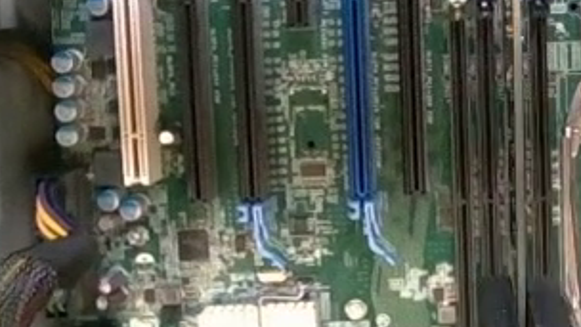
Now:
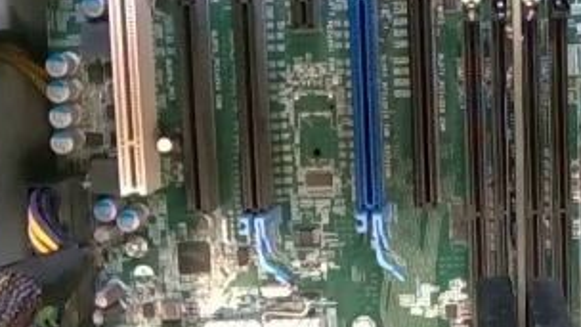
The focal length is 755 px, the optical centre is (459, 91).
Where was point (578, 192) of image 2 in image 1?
[557, 180]
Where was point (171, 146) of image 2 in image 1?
[172, 138]
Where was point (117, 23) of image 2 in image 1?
[121, 22]
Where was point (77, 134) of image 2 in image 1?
[81, 128]
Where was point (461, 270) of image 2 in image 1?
[447, 255]
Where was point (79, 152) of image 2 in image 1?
[83, 144]
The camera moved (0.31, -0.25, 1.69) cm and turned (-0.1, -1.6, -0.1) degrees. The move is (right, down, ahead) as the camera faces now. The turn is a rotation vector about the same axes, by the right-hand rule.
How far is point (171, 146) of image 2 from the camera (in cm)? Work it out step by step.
Match in image 1: (172, 138)
Lens distortion: small
Corrected for the turn = (172, 138) rotated by (0.1, 1.6, 0.1) degrees = (196, 136)
Parallax in x = 196 - 171 = 25 px
Pixels from centre = 196 - 459 = -263 px
Depth = (focal length · move right - pixels from centre · move ahead) / parallax = (755 · 0.31 - (-263) · 1.69) / 25 = (234.05 - (-444.47)) / 25 = 678.52 / 25 = 27.1 cm
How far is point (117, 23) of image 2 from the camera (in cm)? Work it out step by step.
Match in image 1: (121, 22)
Lens distortion: small
Corrected for the turn = (121, 22) rotated by (0.1, 1.6, 0.1) degrees = (146, 21)
Parallax in x = 146 - 117 = 29 px
Pixels from centre = 146 - 459 = -313 px
Depth = (focal length · move right - pixels from centre · move ahead) / parallax = (755 · 0.31 - (-313) · 1.69) / 29 = (234.05 - (-528.97)) / 29 = 763.02 / 29 = 26.3 cm
